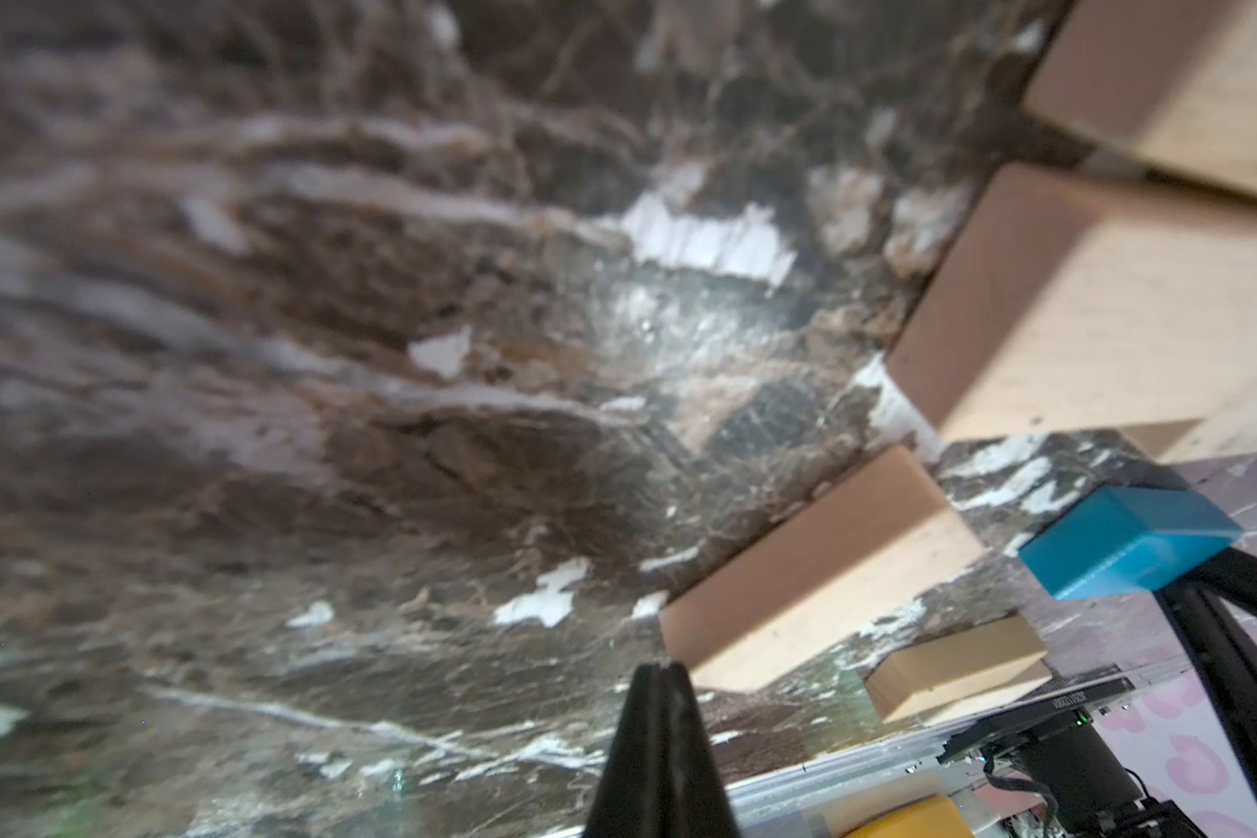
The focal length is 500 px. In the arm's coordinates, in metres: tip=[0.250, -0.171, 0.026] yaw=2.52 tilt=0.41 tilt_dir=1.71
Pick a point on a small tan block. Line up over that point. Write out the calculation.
Small tan block: at (950, 668)
Spot straight below the gripper: (645, 622)
Gap right in the picture: about 0.107 m
Gap up in the picture: about -0.084 m
Picture right, in the arm's axes = (cos(yaw), sin(yaw)) = (cos(2.52), sin(2.52)) = (-0.813, 0.582)
Picture up, in the arm's axes = (-sin(yaw), cos(yaw)) = (-0.582, -0.813)
Move = gap right * picture right + gap up * picture up = 0.107 * (-0.813, 0.582) + (-0.084) * (-0.582, -0.813) = (-0.038, 0.131) m
Goal = tip + move = (0.250, -0.171) + (-0.038, 0.131) = (0.212, -0.040) m
Distance to move = sqrt((-0.038)^2 + 0.131^2) = 0.136 m
Lined up already (within 0.02 m)? 0.136 >= 0.02, so no
